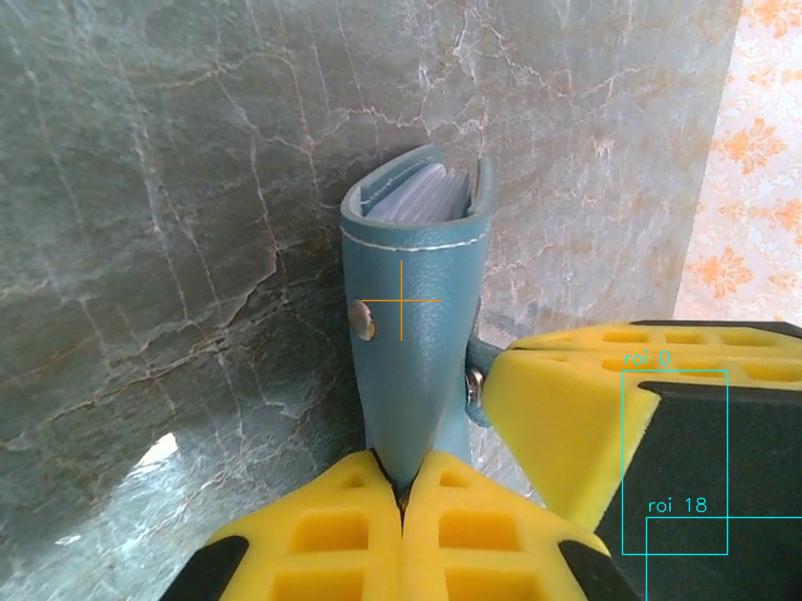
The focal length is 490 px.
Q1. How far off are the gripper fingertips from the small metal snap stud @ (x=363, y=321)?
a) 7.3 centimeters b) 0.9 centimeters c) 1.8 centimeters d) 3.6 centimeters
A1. d

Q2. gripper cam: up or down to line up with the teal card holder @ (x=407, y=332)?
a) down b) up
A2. b

